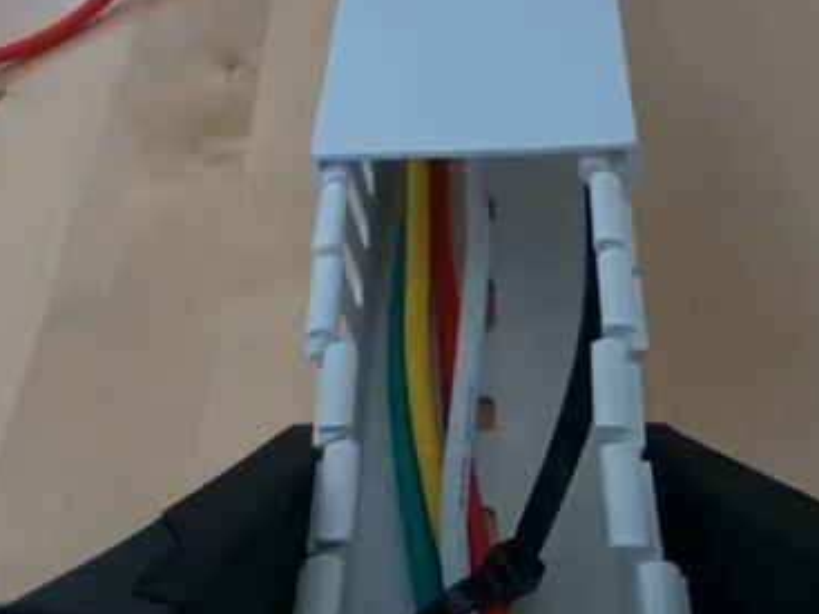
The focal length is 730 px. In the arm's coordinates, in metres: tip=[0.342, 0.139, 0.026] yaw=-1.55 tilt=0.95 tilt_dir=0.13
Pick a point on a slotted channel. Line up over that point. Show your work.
Slotted channel: at (532, 302)
Where the gripper would land: (500, 509)
Error right in the image ≈ 0.009 m
Error up in the image ≈ 0.043 m
Image right, in the arm's axes = (cos(yaw), sin(yaw)) = (cos(-1.55), sin(-1.55)) = (0.021, -1.000)
Image up, in the arm's axes = (-sin(yaw), cos(yaw)) = (1.000, 0.021)
Move = error right × image right + error up × image up = 0.009 × (0.021, -1.000) + 0.043 × (1.000, 0.021) = (0.043, -0.008) m
Goal = tip + move = (0.342, 0.139) + (0.043, -0.008) = (0.385, 0.131) m
Distance to move = √(0.043² + (-0.008)²) = 0.044 m
Lined up before moving (within 0.02 m)? 0.044 ≥ 0.02, so no
